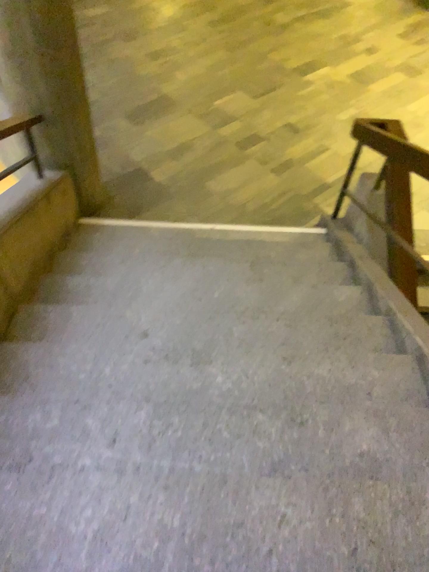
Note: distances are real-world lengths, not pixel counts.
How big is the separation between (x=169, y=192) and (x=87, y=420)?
274 cm

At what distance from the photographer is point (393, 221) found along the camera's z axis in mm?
2648

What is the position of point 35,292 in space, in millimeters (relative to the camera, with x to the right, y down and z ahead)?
(-1008, 72, 2686)

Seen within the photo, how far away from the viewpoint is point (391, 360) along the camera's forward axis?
220cm

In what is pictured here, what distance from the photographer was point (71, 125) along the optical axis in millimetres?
3201

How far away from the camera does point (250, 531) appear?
1.38 meters

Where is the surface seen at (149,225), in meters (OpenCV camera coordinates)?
(-0.50, -0.43, 3.74)

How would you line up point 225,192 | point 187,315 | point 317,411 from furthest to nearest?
point 225,192, point 187,315, point 317,411

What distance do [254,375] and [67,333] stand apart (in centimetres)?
95

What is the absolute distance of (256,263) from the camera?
3201 millimetres

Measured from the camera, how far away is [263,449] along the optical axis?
1.70m

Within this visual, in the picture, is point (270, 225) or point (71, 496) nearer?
point (71, 496)

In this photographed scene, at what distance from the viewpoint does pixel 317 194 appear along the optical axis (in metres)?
4.26

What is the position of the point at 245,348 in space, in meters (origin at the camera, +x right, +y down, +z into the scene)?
(0.15, 0.33, 2.26)

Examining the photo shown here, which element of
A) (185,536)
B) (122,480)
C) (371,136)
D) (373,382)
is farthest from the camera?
(371,136)

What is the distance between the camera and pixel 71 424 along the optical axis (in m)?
1.75

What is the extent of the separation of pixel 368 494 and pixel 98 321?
1.52 meters

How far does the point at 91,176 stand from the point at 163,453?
249cm

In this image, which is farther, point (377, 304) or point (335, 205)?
point (335, 205)

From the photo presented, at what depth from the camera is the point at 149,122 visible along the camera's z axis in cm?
484

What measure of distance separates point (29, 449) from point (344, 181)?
2912mm

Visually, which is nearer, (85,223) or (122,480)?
(122,480)

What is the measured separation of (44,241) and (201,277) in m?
1.01
